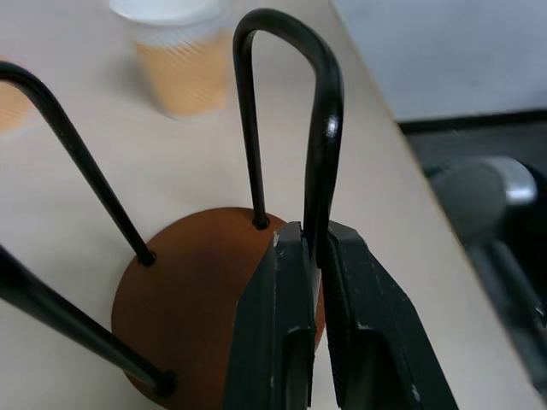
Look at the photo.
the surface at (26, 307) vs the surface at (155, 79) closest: the surface at (26, 307)
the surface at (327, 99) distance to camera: 69 mm
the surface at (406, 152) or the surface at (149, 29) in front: the surface at (149, 29)
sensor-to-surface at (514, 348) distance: 179 mm
